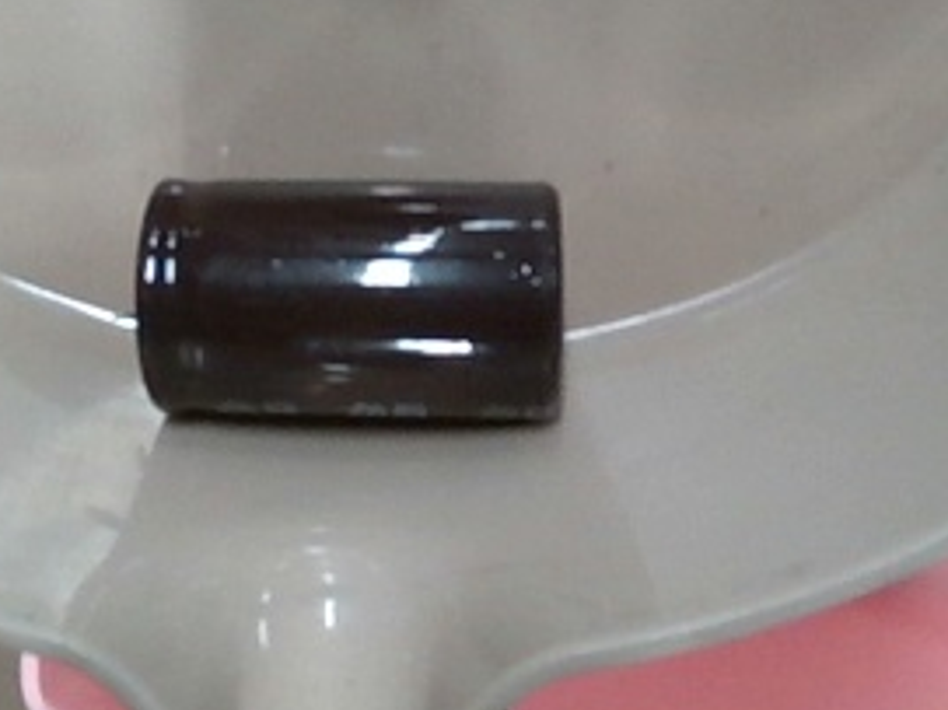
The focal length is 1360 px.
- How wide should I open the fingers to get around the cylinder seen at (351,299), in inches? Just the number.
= 1.1
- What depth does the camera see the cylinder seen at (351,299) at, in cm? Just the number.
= 15.8
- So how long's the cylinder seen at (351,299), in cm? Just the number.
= 5.0
